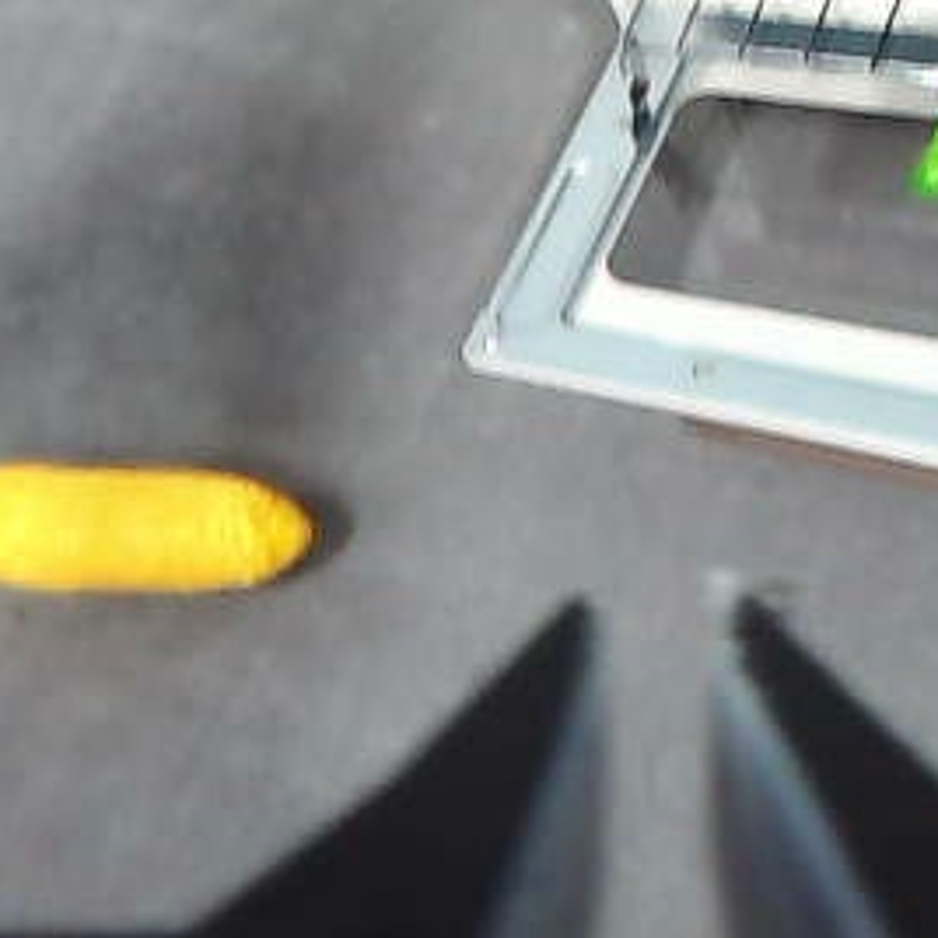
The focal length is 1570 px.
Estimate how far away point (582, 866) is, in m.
0.115
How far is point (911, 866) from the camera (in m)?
0.087
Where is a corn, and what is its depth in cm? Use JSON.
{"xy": [29, 523], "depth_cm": 53.4}
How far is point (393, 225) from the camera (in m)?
0.616
